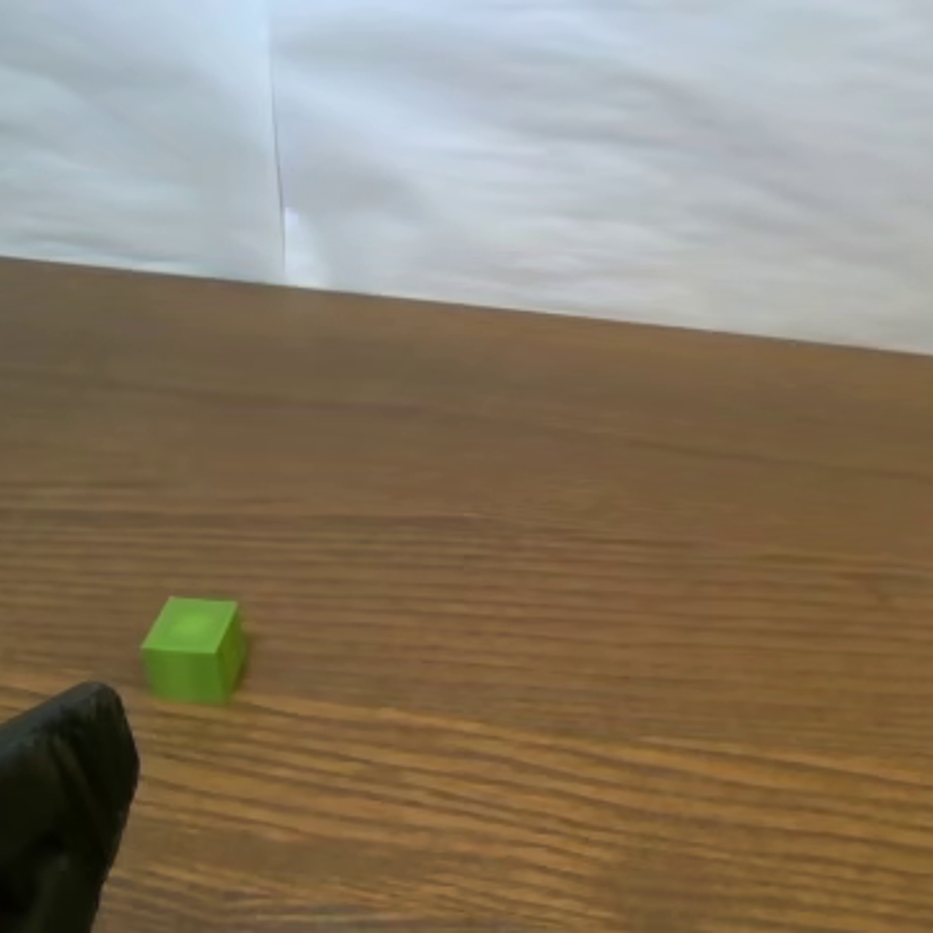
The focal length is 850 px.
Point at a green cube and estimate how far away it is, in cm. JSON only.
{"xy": [198, 644], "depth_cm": 30.1}
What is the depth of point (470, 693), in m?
0.324
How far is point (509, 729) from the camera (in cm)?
30.9
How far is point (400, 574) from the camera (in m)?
0.377
